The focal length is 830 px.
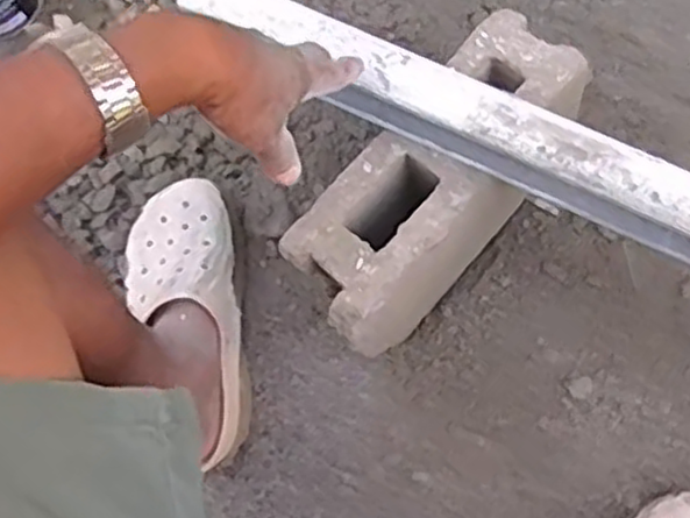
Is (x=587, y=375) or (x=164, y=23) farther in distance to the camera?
(x=587, y=375)

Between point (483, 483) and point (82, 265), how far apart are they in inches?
16.54

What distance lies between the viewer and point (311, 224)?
0.67m

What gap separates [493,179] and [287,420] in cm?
32.2

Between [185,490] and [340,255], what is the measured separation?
22.2cm

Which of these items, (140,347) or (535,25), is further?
(535,25)

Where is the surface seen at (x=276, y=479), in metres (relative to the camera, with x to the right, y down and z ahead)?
(-0.061, 0.202, 0.806)

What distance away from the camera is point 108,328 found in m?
0.59

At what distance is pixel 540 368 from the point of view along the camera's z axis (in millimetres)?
779

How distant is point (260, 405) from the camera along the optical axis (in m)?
0.83

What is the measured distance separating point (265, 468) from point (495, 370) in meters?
0.23

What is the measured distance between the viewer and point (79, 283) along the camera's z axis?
0.55 meters

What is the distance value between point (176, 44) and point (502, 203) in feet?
1.36

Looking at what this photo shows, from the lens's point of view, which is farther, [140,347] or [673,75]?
[673,75]

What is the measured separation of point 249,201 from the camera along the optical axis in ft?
2.94

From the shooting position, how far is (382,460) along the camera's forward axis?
79.4 cm

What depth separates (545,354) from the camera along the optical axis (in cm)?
78.2

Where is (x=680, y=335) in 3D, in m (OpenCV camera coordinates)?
(0.319, 0.074, 0.767)

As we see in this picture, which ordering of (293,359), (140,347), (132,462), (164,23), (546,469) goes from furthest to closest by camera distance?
(293,359) → (546,469) → (140,347) → (132,462) → (164,23)

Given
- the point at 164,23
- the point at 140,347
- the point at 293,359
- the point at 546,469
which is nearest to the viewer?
the point at 164,23

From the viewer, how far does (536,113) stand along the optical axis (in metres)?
0.58

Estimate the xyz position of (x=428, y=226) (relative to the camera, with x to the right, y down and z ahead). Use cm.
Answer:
(6.7, -2.6, 65.2)

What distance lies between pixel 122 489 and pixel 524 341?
1.434ft
